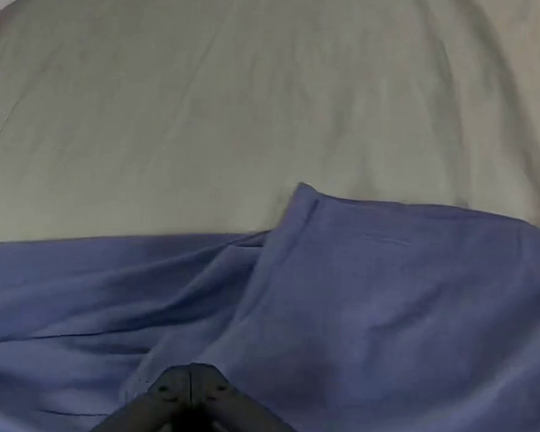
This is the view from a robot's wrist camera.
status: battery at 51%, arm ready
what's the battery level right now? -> the battery is at 51%.
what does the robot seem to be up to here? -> handling or folding some cloth
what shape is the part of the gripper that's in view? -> a blunt, pointed wedge
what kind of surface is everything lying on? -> a pale, slightly wrinkled sheet
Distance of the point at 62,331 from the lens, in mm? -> 185mm, roughly.
